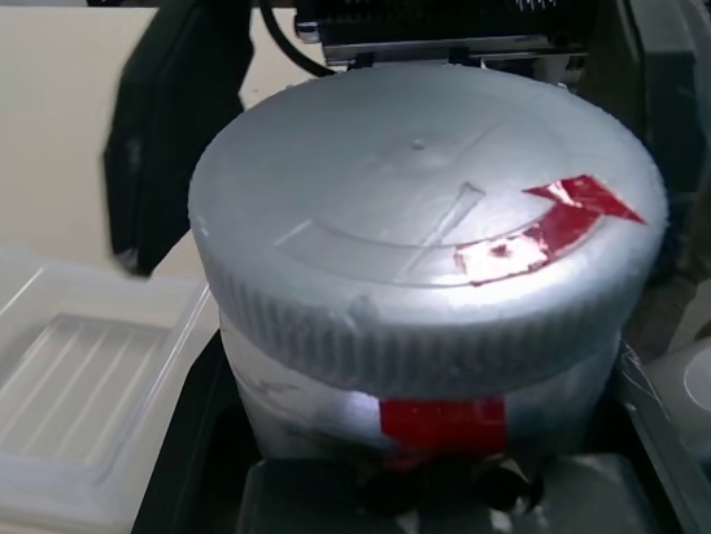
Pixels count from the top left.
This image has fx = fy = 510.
Looking through the camera, the surface at <574, 182> is about 62mm away.
Measured in 3D, the distance from the surface at <514, 112> to the surface at <131, 259> is 73mm.
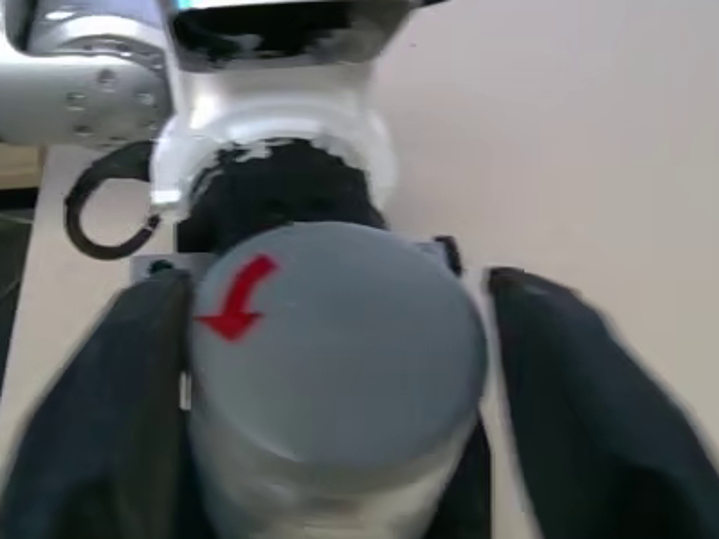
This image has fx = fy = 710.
Looking through the camera, the surface at <54, 163> is about 365mm away.
Measured in 3D, the distance from the surface at <116, 35> to the surface at <609, 49> is 415mm.
